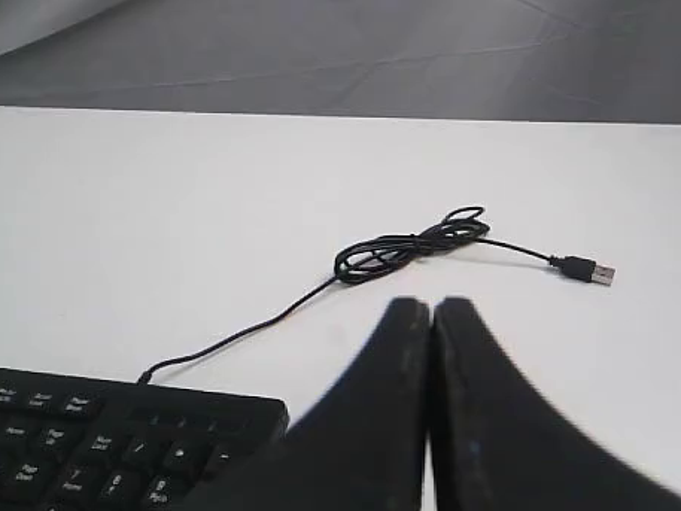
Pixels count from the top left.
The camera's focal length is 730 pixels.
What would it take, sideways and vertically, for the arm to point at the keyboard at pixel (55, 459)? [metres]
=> left by 0.161 metres, down by 0.156 metres
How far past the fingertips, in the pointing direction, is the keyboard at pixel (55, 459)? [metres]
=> 0.166 metres
